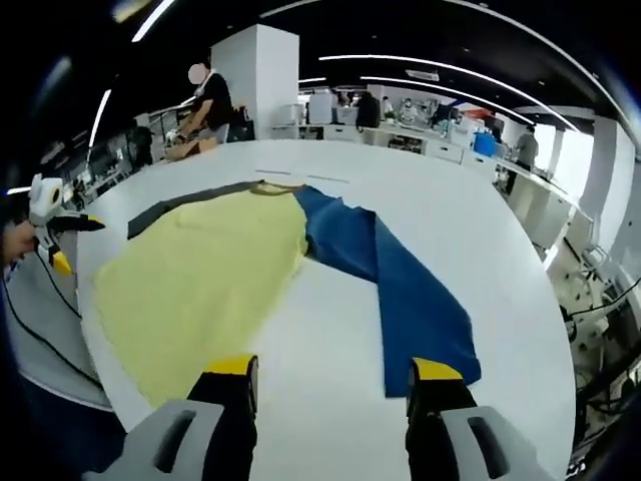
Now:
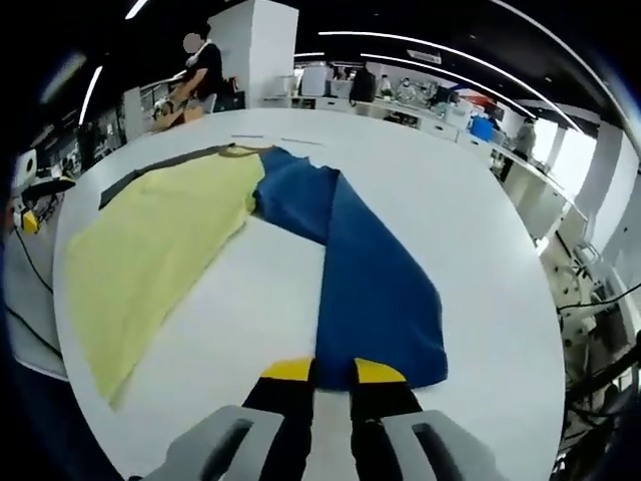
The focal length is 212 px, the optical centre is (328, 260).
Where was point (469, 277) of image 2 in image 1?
[489, 299]
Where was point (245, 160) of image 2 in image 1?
[281, 200]
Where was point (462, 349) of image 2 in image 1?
[488, 356]
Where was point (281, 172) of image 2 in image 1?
[322, 214]
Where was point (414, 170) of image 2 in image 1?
[433, 204]
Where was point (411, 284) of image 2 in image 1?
[447, 310]
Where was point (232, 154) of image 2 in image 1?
[265, 192]
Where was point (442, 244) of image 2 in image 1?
[465, 273]
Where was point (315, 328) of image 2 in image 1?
[381, 351]
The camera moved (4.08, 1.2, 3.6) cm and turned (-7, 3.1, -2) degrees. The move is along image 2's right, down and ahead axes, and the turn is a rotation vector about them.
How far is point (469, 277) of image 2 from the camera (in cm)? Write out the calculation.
Same point in image 1: (489, 299)
Lens distortion: too large to triangulate
Depth by eye: about 17.6 cm
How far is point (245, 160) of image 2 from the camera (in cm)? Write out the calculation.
Same point in image 1: (281, 200)
Lens distortion: too large to triangulate
Depth by eye: about 31.8 cm
